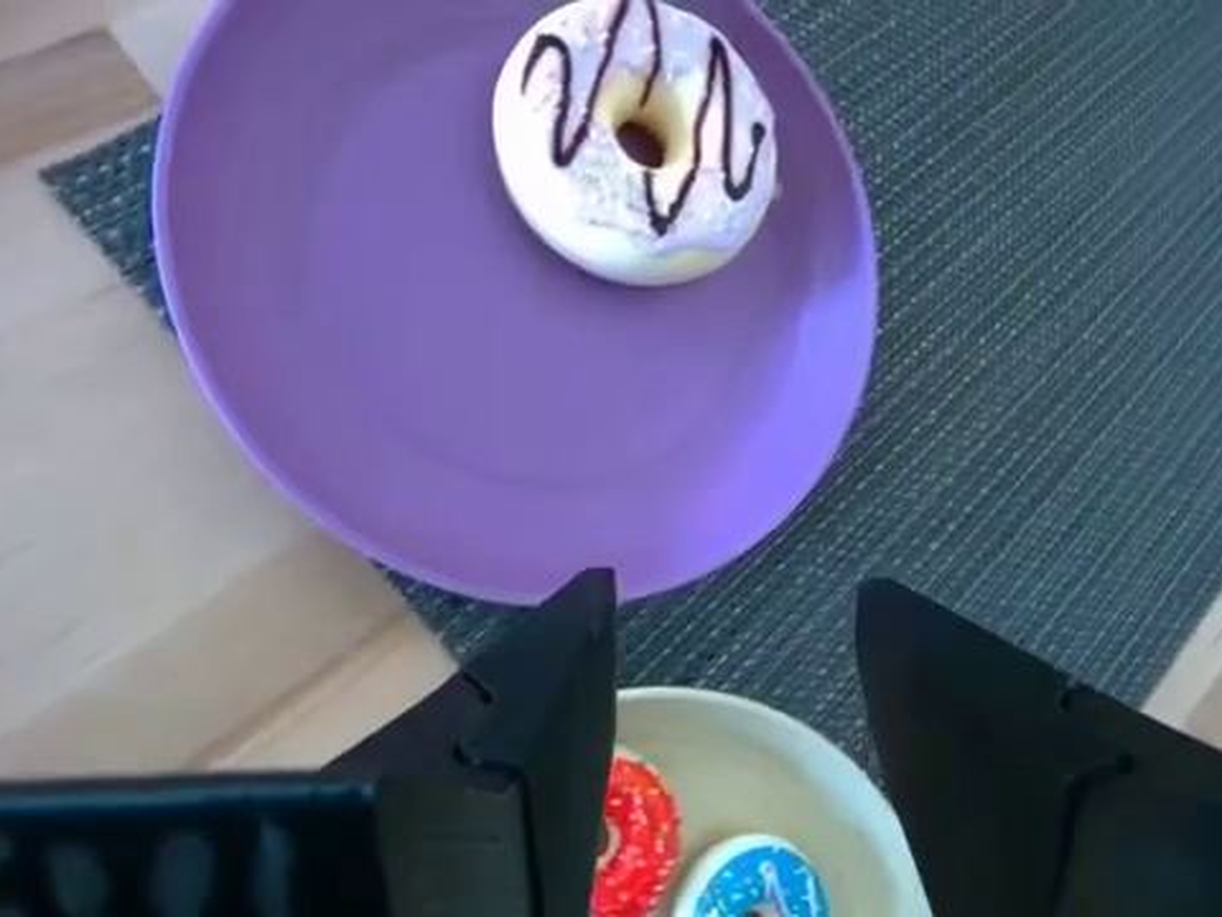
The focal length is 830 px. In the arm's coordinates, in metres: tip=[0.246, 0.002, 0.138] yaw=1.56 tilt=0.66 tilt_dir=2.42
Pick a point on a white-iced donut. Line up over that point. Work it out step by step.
White-iced donut: at (630, 133)
Spot straight below the gripper: (516, 595)
Offset right in the image: about 0.028 m
Offset up in the image: about 0.129 m
Image right, in the arm's axes = (cos(yaw), sin(yaw)) = (cos(1.56), sin(1.56)) = (0.011, 1.000)
Image up, in the arm's axes = (-sin(yaw), cos(yaw)) = (-1.000, 0.011)
Move = offset right * image right + offset up * image up = 0.028 * (0.011, 1.000) + 0.129 * (-1.000, 0.011) = (-0.129, 0.029) m
Goal = tip + move = (0.246, 0.002) + (-0.129, 0.029) = (0.117, 0.031) m
Distance to move = sqrt((-0.129)^2 + 0.029^2) = 0.132 m
Lined up already (within 0.02 m)? 0.132 >= 0.02, so no
